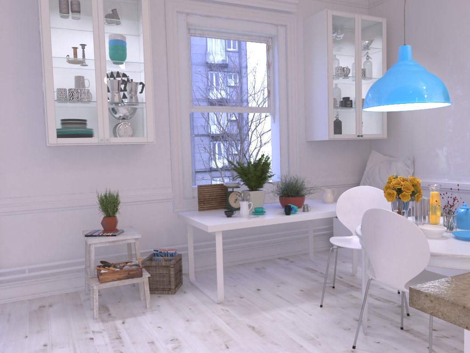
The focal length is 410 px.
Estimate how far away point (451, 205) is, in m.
2.386
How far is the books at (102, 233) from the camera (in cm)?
318.7
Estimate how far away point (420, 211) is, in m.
2.595
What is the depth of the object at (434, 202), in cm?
266.6
